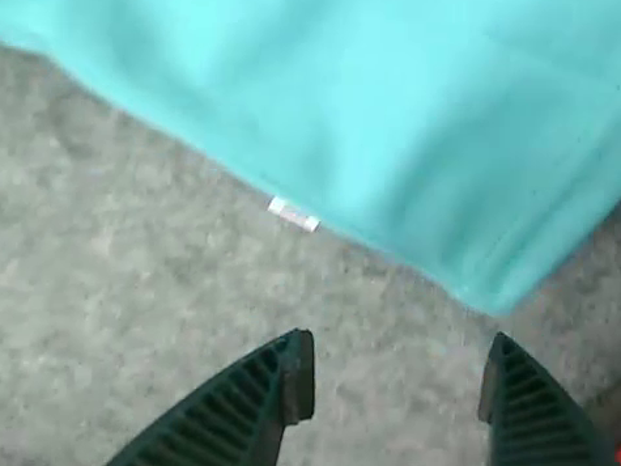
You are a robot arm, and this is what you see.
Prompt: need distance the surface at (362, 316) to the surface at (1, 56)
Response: approx. 12 cm

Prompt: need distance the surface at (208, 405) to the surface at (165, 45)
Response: approx. 8 cm

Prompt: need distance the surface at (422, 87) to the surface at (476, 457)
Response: approx. 13 cm

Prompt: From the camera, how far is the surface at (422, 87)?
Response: approx. 13 cm

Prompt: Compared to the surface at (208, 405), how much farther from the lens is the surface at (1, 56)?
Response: approx. 5 cm

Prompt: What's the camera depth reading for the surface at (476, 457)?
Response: approx. 20 cm

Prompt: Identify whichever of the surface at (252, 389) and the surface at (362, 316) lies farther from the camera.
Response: the surface at (362, 316)

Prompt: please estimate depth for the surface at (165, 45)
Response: approx. 14 cm

